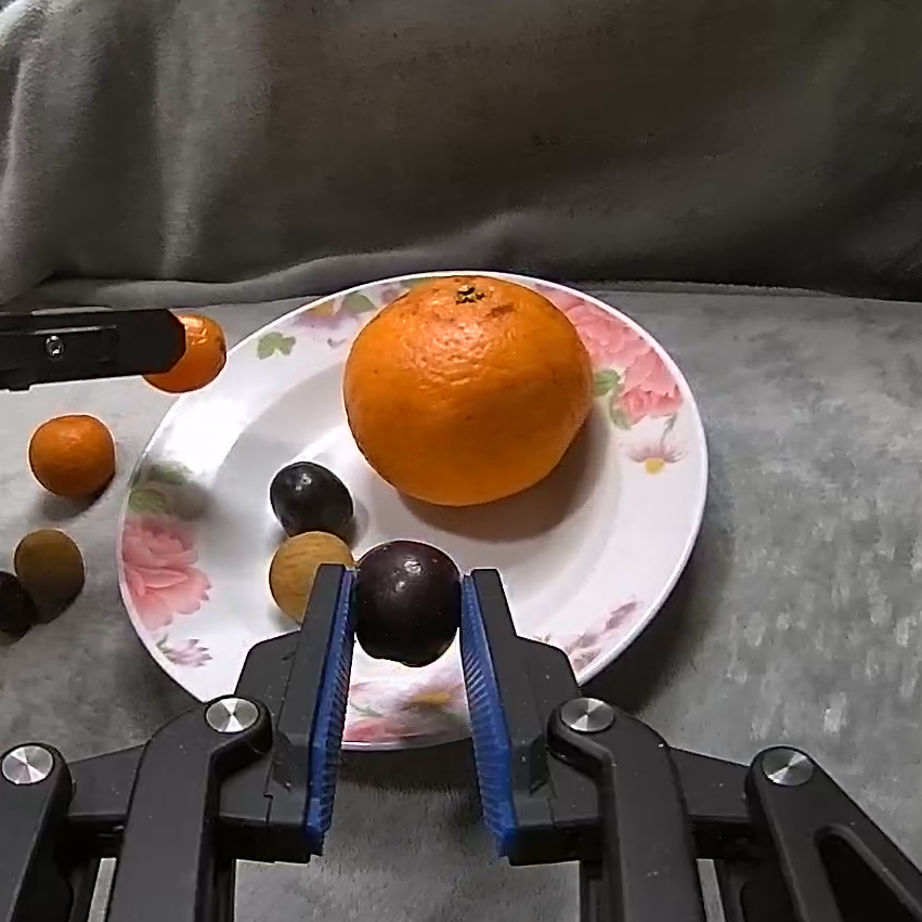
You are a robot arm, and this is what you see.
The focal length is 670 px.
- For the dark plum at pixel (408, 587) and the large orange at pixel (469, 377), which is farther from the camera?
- The large orange
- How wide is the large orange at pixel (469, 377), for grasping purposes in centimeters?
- Approx. 7.1 cm
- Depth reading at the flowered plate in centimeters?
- Approx. 17.5 cm
